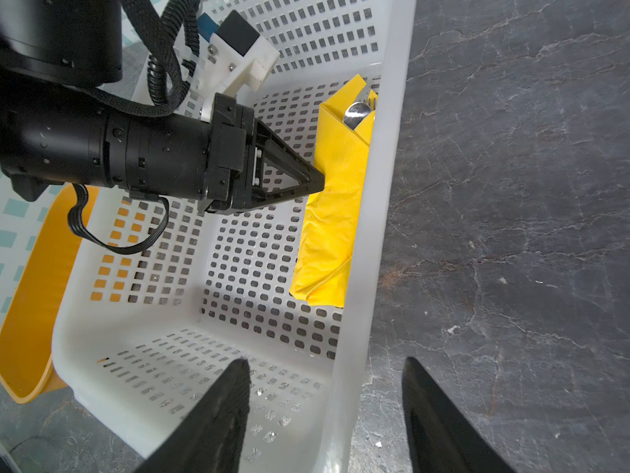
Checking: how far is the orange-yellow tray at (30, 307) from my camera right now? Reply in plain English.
Close to 38.9cm.
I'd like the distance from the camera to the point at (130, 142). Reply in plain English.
I'd say 15.8cm.
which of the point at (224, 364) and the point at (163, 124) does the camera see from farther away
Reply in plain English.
Looks like the point at (224, 364).
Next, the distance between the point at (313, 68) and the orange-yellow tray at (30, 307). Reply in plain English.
Around 48.9cm, point to point.
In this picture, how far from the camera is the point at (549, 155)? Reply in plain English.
Looks like 18.3cm.
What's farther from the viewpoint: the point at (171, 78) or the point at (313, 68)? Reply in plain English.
That's the point at (313, 68).
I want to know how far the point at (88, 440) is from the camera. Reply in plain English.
Around 34.3cm.
